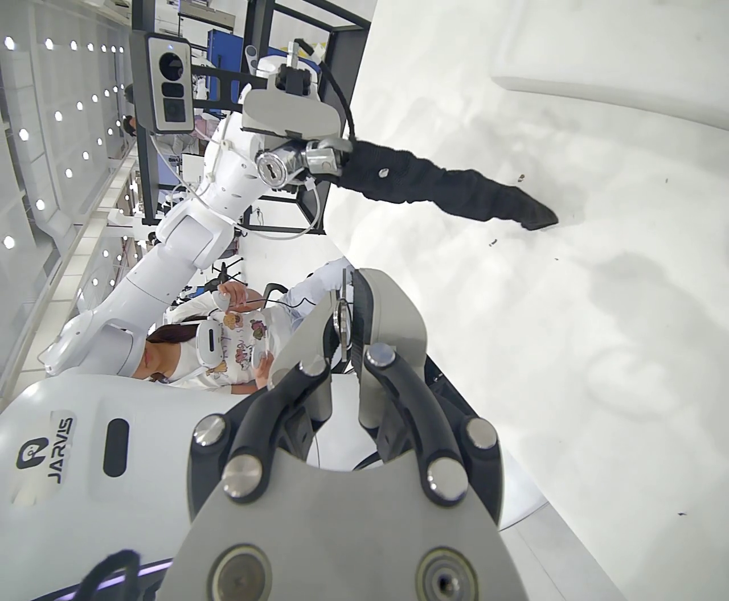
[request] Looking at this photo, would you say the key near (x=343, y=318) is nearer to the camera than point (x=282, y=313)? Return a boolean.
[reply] True
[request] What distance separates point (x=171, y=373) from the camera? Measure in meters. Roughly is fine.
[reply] ~0.80 meters
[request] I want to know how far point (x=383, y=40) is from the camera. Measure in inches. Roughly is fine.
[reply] ~20 inches
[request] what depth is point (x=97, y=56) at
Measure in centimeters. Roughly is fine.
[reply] ~426 centimeters
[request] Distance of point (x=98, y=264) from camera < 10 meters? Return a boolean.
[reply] True
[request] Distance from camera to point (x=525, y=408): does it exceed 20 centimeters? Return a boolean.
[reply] True
